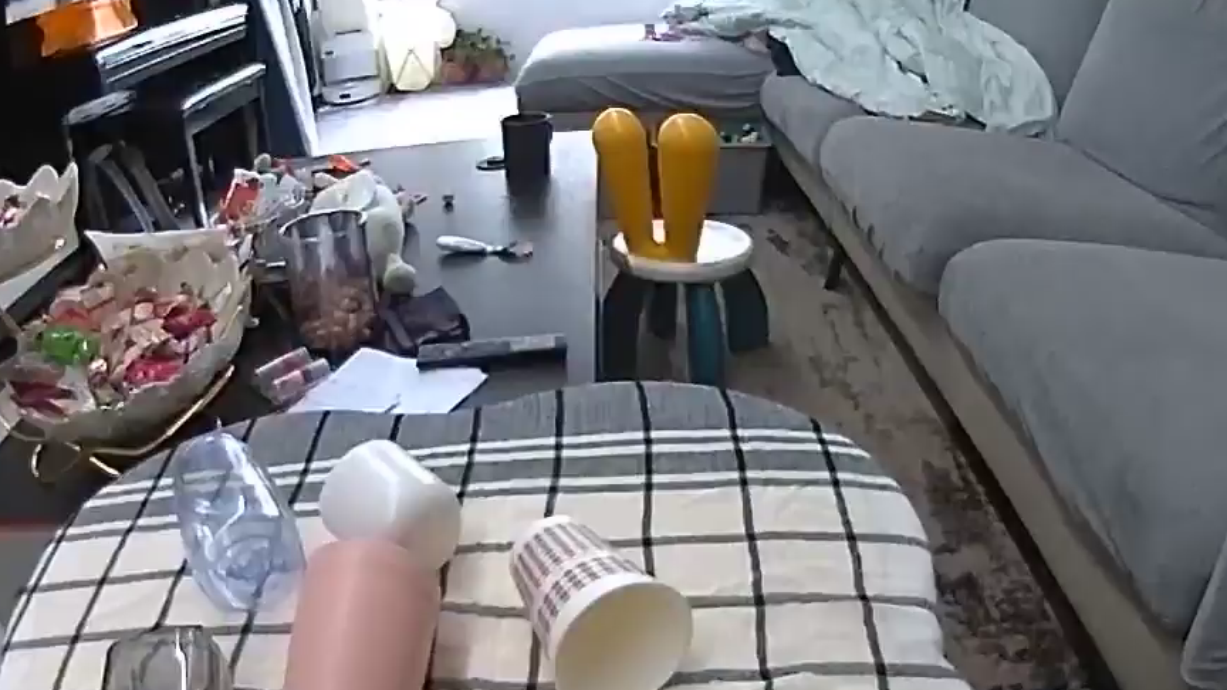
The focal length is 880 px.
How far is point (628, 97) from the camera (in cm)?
241.0
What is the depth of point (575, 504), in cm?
55.3
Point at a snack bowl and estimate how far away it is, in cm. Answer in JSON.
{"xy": [10, 232], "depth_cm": 59.9}
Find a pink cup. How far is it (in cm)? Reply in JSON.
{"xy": [365, 623], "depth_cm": 38.8}
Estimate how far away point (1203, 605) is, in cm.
62.1
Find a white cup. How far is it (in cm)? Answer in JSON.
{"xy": [618, 629], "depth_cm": 40.1}
